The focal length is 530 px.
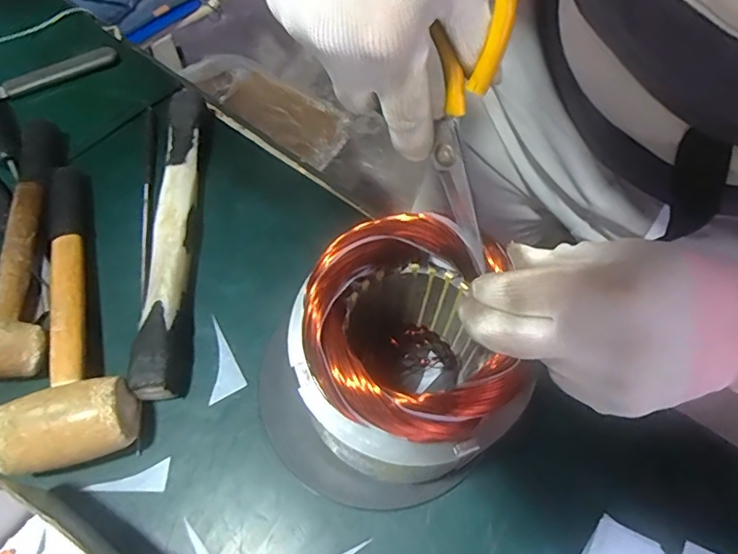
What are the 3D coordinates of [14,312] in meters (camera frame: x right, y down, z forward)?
(-0.293, 0.030, 0.455)

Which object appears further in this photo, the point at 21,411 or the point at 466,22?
the point at 21,411

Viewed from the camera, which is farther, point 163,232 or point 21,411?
point 163,232

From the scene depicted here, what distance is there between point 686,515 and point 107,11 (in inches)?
49.30

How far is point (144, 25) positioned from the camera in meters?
1.167

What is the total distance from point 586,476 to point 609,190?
233mm

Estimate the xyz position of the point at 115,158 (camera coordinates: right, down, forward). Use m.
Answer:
(-0.264, -0.123, 0.569)

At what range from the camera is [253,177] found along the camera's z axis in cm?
56.0

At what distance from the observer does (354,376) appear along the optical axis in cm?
28.5

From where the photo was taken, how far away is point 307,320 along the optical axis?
291 millimetres

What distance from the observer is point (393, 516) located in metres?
0.410

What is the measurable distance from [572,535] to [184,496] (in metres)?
0.298

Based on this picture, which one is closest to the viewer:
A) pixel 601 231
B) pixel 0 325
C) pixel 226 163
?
pixel 0 325

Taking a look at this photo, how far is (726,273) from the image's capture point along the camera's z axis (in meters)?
0.248

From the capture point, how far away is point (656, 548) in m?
0.386

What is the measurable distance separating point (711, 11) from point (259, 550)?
16.67 inches

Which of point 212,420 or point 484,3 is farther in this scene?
point 212,420

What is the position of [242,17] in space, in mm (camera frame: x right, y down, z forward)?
(-437, -896, 1872)

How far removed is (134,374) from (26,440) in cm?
7.9

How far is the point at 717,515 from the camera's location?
398 millimetres

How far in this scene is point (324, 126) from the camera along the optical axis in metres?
1.069

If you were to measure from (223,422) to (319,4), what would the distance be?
13.33 inches

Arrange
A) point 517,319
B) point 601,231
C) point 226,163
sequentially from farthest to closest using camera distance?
point 226,163, point 601,231, point 517,319
